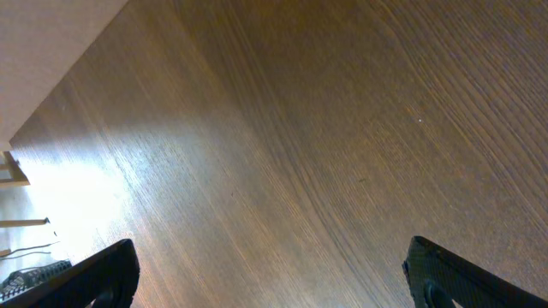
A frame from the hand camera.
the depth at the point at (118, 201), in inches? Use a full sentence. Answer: The distance between the lens and the point at (118, 201) is 15.8 in.
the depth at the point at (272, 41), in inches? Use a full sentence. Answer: The distance between the lens and the point at (272, 41) is 12.4 in.
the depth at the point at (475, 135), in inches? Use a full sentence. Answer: The distance between the lens and the point at (475, 135) is 10.2 in.
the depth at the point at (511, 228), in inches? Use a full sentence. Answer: The distance between the lens and the point at (511, 228) is 10.0 in.
